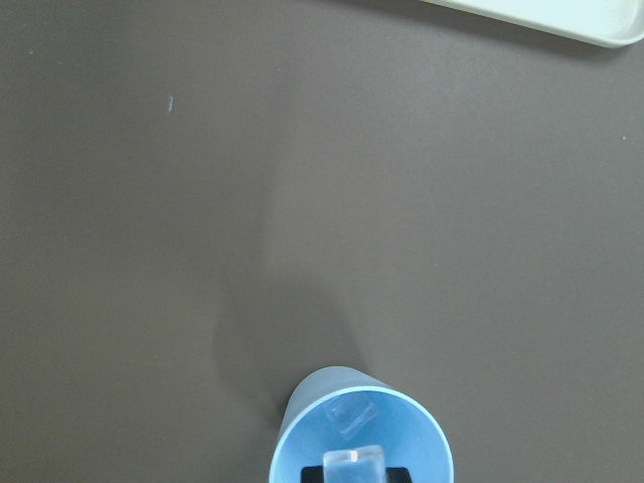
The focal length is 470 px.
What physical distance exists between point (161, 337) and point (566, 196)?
0.860ft

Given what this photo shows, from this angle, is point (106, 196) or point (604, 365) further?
point (604, 365)

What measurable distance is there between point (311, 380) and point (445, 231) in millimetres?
120

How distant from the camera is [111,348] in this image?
261 millimetres

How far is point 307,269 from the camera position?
0.906 feet

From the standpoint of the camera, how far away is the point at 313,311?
0.905ft

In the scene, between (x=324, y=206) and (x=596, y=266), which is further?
(x=596, y=266)

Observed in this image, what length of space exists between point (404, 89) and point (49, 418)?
0.911 feet

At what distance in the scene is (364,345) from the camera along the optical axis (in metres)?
0.28

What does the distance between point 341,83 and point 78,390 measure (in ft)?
0.76

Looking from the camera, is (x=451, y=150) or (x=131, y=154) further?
(x=451, y=150)

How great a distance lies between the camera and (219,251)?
0.886 ft

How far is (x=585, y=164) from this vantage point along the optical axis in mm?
301

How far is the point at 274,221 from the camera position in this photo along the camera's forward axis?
275mm

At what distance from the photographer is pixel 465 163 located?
11.44 inches

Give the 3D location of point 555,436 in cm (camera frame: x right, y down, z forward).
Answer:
(14.6, 12.0, 29.2)

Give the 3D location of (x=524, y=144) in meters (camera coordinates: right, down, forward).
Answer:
(0.128, -0.063, 0.296)

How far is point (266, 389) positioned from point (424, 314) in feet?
0.34

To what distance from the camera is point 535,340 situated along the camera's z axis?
0.29m

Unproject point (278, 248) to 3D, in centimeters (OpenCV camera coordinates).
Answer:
(-2.6, 0.2, 27.4)

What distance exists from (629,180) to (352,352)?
0.21 metres
